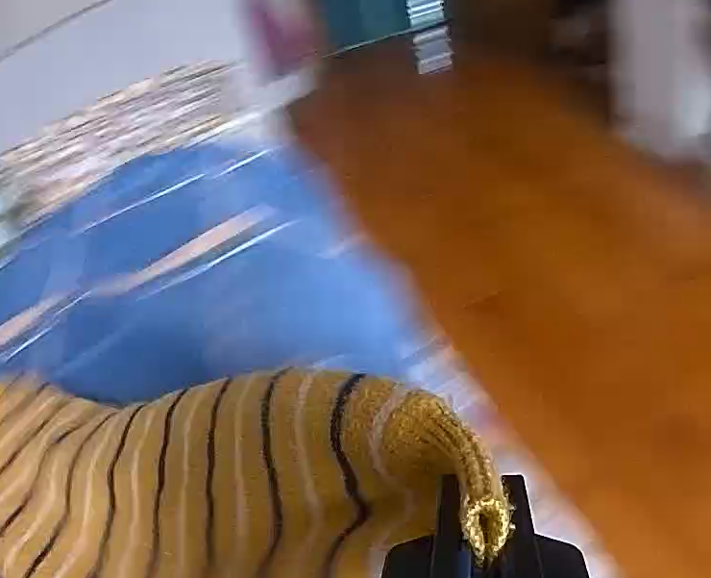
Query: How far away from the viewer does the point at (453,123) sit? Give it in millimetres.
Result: about 1844 millimetres
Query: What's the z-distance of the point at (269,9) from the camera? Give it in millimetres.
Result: about 2516 millimetres
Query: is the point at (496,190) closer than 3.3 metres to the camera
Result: yes
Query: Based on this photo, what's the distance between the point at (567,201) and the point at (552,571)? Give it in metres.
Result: about 1.357 metres
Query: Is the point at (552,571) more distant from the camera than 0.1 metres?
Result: no
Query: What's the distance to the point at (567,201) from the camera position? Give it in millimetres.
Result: about 1329 millimetres
